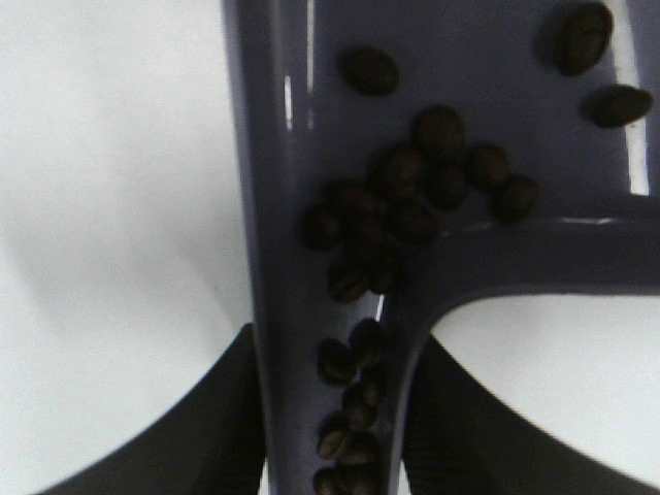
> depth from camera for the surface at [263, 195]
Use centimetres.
11.7
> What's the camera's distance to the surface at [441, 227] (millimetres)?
118
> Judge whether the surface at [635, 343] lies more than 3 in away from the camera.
Yep
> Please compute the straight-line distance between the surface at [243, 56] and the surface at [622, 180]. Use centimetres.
8.6
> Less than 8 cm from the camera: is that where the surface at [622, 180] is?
Nope
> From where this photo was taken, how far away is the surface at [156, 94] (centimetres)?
11.2
